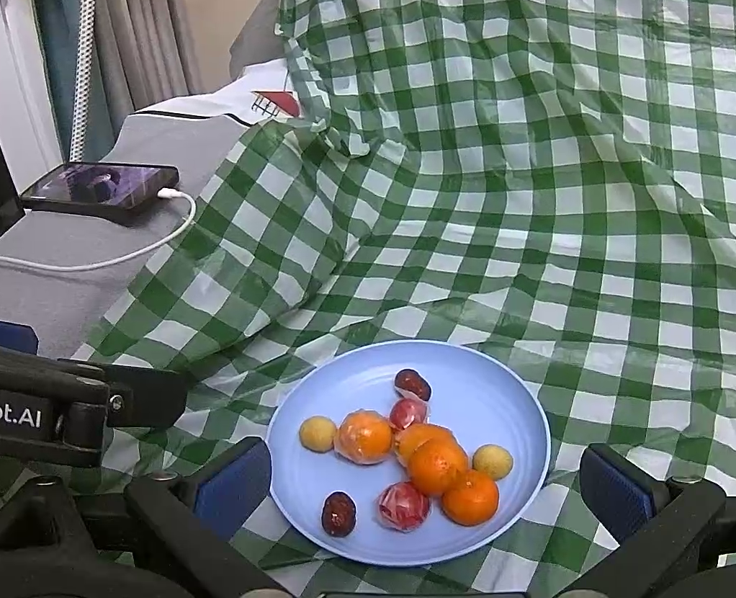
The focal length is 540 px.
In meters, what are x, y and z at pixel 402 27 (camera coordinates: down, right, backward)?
(-0.349, 0.036, -0.630)

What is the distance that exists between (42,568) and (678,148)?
2.055ft

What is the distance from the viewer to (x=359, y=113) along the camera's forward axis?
0.683 meters

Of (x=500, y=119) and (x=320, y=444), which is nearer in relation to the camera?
(x=320, y=444)

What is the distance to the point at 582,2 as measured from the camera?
544 mm

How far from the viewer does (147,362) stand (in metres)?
0.355

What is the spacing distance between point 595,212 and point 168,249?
1.426 feet

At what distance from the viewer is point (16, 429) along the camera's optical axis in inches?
3.82

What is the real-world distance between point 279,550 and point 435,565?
0.327 feet

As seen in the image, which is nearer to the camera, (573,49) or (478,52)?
(573,49)

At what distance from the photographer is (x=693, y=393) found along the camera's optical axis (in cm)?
36.9

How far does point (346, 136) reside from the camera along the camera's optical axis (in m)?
0.639

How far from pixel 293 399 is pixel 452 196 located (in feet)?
1.173

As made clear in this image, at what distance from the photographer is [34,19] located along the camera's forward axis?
78.0 cm

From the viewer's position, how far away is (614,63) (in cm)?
53.3

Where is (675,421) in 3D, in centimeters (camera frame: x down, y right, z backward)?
(9.1, 23.0, -35.0)

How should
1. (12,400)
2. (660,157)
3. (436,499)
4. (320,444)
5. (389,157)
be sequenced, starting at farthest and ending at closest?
1. (389,157)
2. (660,157)
3. (320,444)
4. (436,499)
5. (12,400)

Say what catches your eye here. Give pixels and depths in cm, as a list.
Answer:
- light blue plate (489, 385): 40.0 cm
- black phone (104, 191): 42.6 cm
